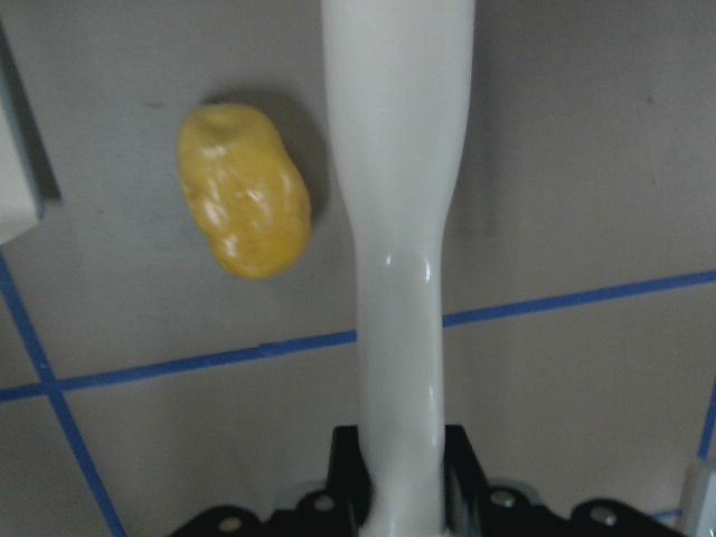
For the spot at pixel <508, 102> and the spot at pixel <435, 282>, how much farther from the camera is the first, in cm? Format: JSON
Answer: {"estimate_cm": 15.8}
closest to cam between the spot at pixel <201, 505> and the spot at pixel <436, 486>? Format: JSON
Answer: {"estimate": "spot at pixel <436, 486>"}
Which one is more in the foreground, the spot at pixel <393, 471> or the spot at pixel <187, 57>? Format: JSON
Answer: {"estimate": "spot at pixel <393, 471>"}
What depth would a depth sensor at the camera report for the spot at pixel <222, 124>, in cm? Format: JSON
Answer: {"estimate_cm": 25.0}
